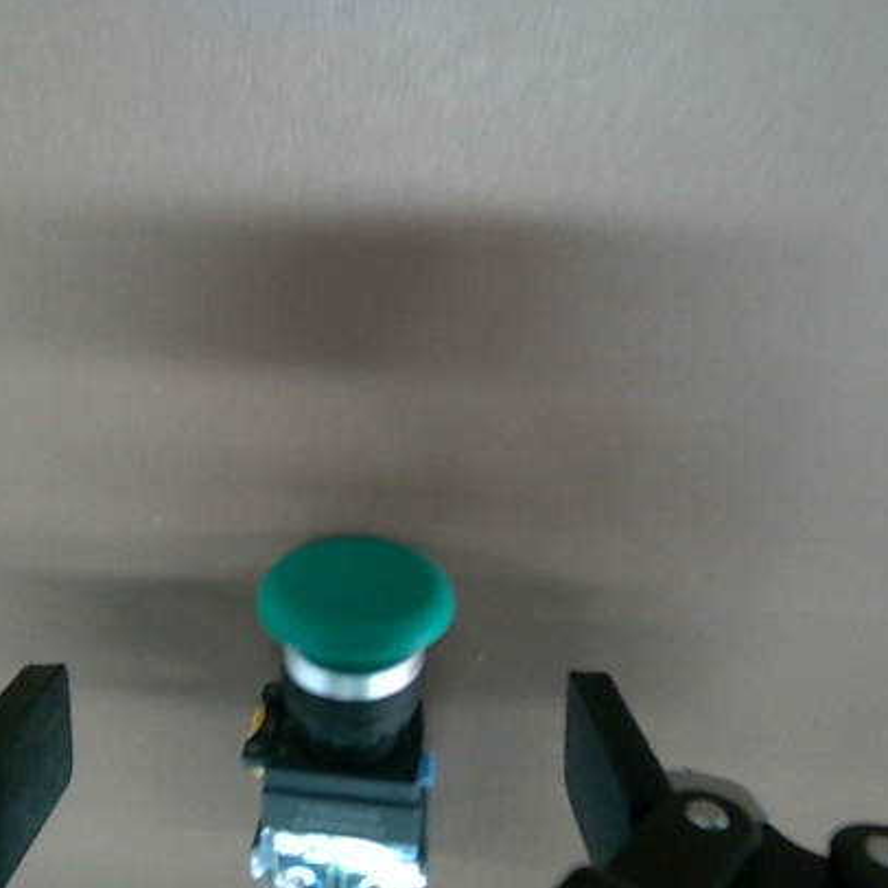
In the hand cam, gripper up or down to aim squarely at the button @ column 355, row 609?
Up.
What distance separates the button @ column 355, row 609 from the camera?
0.162 m.
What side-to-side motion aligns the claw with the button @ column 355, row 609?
0.006 m right.
